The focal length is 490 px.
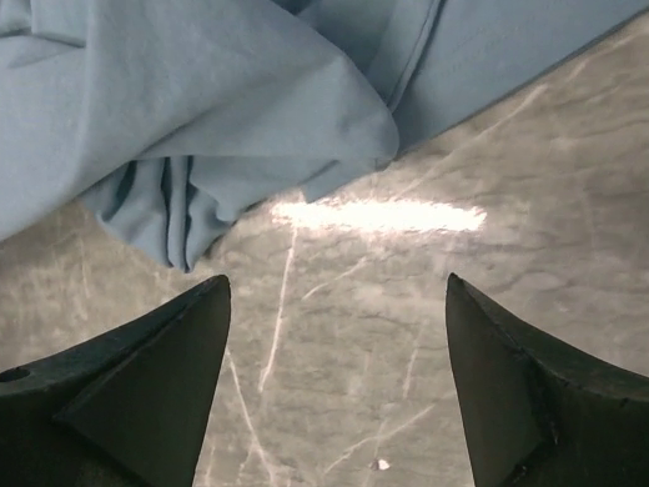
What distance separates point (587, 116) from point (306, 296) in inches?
6.04

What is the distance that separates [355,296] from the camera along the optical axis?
240 millimetres

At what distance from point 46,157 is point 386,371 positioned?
17.8cm

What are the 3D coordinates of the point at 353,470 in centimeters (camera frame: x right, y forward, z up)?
(1.7, 28.2, -12.9)

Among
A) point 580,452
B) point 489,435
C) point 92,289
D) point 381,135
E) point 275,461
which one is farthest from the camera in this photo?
point 92,289

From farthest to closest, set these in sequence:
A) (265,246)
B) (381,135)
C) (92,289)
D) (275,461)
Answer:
1. (92,289)
2. (275,461)
3. (265,246)
4. (381,135)

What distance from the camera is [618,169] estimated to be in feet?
0.545

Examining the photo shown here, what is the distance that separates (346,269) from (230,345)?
101 millimetres

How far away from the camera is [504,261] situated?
0.649 ft

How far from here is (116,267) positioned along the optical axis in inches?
12.78

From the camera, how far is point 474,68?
0.178 meters

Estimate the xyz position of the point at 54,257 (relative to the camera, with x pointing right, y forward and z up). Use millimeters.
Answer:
(-190, 356, -10)

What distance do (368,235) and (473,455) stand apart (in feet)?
0.414

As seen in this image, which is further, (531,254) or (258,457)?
(258,457)

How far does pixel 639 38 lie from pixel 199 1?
14.2 centimetres

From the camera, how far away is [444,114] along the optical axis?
0.622ft

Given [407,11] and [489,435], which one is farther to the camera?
[407,11]

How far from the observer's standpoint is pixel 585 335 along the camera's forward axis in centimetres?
19.2

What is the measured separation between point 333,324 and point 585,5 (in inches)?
6.91

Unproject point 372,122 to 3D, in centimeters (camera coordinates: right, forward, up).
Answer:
(1.8, 17.8, 4.4)

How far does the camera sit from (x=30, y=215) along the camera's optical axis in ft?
0.695

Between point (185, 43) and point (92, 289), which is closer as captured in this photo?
point (185, 43)

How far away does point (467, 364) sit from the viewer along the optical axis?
116 mm
